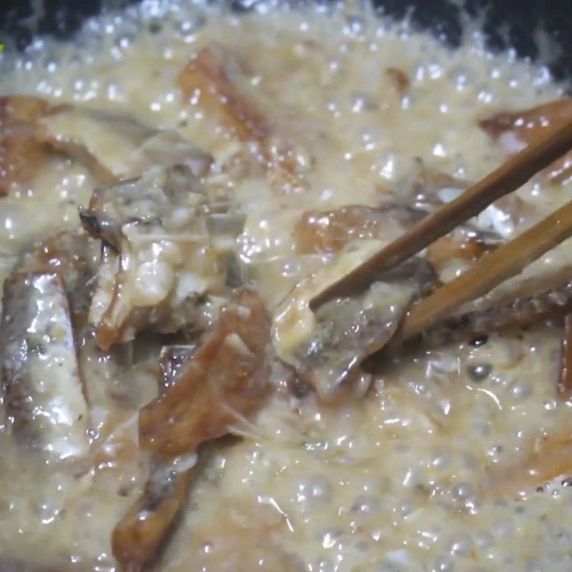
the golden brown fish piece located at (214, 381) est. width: 0.02 m.
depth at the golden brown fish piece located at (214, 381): 0.31 m.
